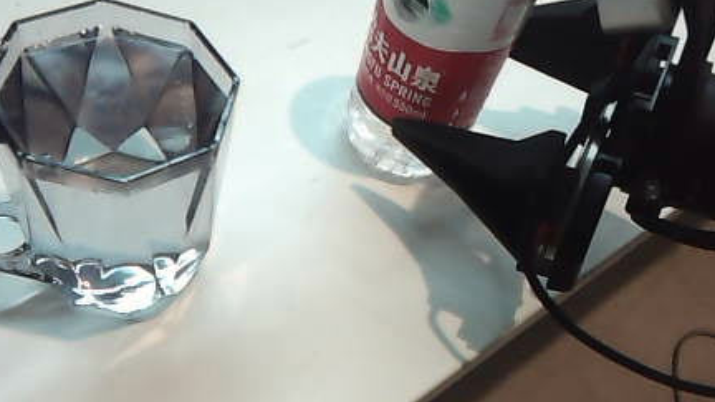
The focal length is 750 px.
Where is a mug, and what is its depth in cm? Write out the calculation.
Position in the image: (100, 103)
Endpoints: (26, 275), (88, 2)
Apparent span = sqrt((88 - 26)^2 + (275 - 2)^2) = 280 px
Actual span: about 10.6 cm
Distance from the camera = focal length * actual span / apparent span = 750 * 10.6 / 280 = 28.4 cm
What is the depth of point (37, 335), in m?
0.296
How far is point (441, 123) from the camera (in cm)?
34.3
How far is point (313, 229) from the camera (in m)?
0.352
